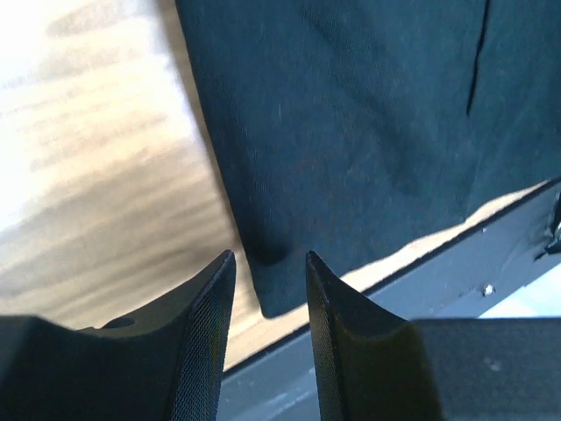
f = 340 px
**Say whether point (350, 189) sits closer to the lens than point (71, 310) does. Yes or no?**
No.

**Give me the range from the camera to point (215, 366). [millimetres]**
Its depth is about 106mm.

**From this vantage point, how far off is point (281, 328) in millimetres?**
Point (281, 328) sits about 206mm away.

